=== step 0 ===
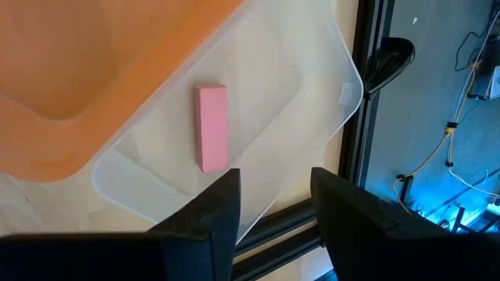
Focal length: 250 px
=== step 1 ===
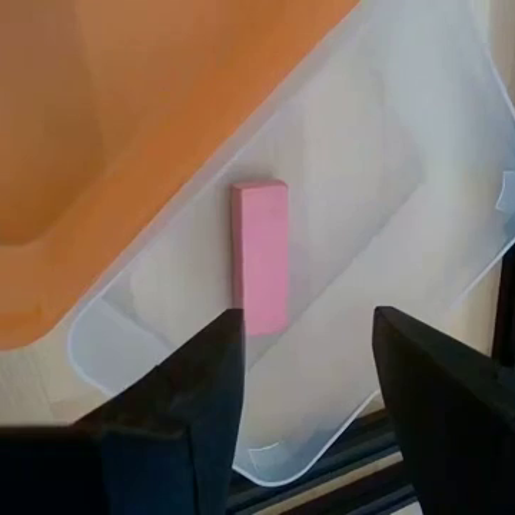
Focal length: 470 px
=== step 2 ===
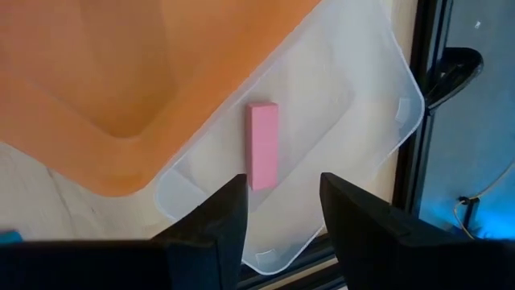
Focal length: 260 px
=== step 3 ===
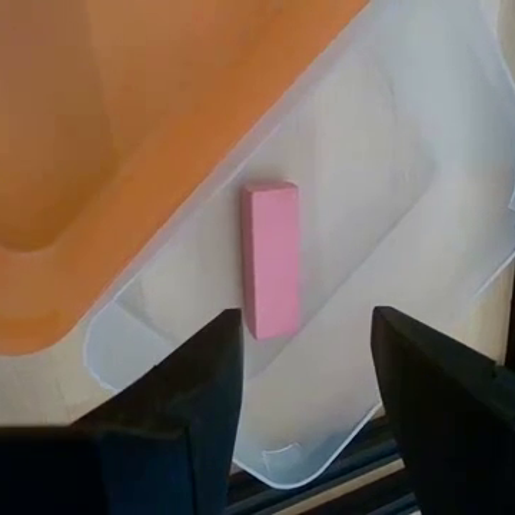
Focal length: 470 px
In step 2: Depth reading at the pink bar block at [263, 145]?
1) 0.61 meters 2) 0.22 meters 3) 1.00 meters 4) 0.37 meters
2) 0.22 meters
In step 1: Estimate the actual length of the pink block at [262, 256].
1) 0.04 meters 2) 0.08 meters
2) 0.08 meters
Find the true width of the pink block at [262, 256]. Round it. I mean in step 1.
0.03 meters
